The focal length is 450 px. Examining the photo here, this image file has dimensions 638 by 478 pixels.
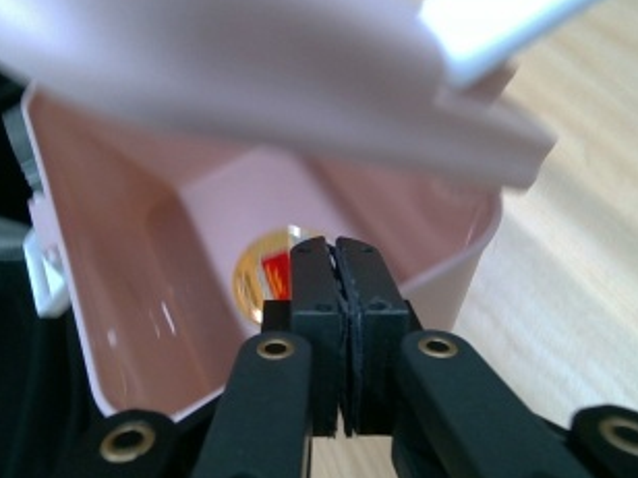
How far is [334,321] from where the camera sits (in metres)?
0.08

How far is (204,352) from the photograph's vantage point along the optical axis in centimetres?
27.6

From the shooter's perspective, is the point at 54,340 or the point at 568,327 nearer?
the point at 568,327

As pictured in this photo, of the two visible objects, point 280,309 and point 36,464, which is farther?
point 36,464

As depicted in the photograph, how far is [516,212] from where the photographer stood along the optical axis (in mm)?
303

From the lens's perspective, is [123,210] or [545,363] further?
[123,210]

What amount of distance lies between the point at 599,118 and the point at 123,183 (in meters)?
0.34

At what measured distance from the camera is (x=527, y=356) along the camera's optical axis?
25.5 centimetres

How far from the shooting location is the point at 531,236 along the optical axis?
0.29 meters

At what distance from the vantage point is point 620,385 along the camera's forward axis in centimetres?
24.1

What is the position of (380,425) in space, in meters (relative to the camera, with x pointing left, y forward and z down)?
(-0.011, 0.082, 0.034)

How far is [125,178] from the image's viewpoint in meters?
0.31

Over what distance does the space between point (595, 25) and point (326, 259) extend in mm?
402

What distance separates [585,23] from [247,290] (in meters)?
0.36

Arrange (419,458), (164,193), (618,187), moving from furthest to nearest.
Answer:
1. (164,193)
2. (618,187)
3. (419,458)

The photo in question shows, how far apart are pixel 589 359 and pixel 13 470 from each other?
316mm

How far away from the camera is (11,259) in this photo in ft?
0.98

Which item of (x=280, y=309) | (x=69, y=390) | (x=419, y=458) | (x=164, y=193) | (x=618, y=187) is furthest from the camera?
(x=164, y=193)

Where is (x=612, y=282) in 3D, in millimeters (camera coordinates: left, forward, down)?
(-170, 270, 25)

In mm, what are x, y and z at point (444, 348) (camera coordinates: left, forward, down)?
(-20, 72, 17)

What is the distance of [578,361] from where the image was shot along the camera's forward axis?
0.25 m

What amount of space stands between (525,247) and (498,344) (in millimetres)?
68

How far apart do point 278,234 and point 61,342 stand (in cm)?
15.9
